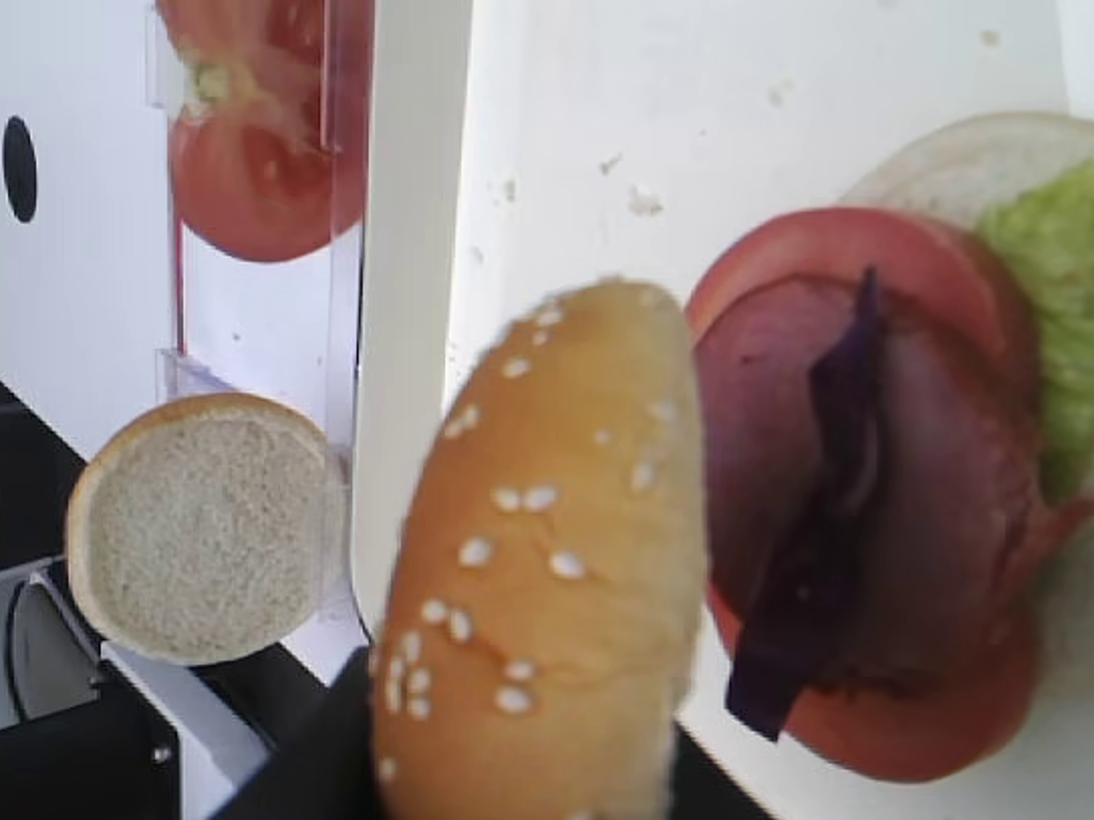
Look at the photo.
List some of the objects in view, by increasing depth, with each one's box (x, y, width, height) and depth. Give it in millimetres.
pink ham slice: [695, 280, 399, 417]; 135 mm
red tomato slice: [687, 208, 353, 197]; 138 mm
red tomato slice: [709, 588, 331, 194]; 151 mm
purple cabbage piece: [725, 268, 159, 473]; 153 mm
red tomato slice: [159, 0, 214, 262]; 267 mm
clear plastic holder: [147, 0, 226, 637]; 359 mm
white tray: [147, 12, 220, 671]; 359 mm

